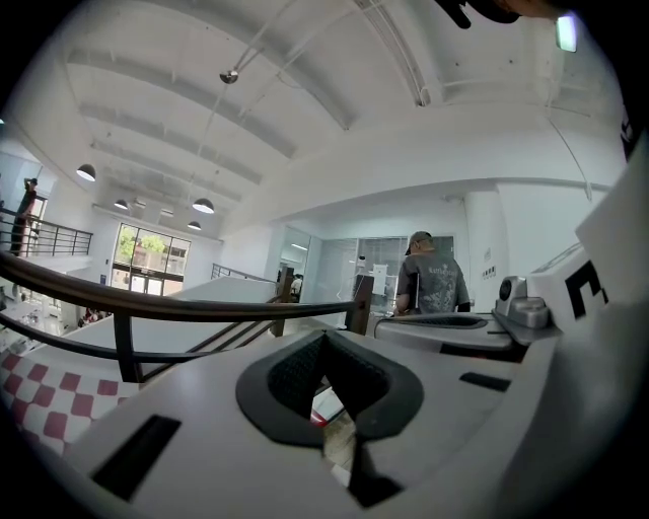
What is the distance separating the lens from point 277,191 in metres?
3.050

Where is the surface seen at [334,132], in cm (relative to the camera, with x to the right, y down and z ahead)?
(18.1, -209.9, 213.7)

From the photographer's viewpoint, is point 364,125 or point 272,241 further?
point 272,241

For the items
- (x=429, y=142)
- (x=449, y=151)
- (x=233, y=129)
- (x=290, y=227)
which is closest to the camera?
(x=449, y=151)

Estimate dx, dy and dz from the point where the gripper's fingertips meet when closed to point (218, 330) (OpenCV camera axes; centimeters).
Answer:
(-138.8, 91.9, 156.2)

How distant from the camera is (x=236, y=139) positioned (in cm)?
251.7

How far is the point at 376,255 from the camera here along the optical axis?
11.197 ft

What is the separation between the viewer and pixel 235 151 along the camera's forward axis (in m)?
2.891

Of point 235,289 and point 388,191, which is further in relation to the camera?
point 235,289

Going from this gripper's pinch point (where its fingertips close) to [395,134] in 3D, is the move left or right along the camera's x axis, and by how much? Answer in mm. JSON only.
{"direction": "right", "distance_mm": 872}

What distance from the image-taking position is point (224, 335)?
1.705m

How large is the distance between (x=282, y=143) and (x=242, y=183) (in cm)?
198.2

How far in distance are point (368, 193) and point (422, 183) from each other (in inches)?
21.88

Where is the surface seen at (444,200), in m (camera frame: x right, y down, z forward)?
(2.506, -1.185, 2.568)

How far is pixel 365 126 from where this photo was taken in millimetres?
1808

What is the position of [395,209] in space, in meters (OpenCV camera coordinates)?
(1.611, -1.069, 3.126)

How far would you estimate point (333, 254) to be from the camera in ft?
13.701

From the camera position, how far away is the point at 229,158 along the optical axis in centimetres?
313.7

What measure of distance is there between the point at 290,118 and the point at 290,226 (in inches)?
95.59

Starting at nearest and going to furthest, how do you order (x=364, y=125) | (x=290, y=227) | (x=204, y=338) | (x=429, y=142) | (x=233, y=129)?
1. (x=429, y=142)
2. (x=204, y=338)
3. (x=364, y=125)
4. (x=233, y=129)
5. (x=290, y=227)

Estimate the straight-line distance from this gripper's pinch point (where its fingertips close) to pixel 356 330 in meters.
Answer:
1.463

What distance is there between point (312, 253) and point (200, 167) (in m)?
4.037

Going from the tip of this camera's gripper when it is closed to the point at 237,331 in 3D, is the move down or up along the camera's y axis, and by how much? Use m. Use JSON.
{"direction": "down", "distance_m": 0.988}

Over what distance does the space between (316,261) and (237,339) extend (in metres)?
2.964

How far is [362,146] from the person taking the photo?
1.760m

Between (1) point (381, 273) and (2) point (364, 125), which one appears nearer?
(2) point (364, 125)

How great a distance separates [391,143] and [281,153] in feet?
7.685
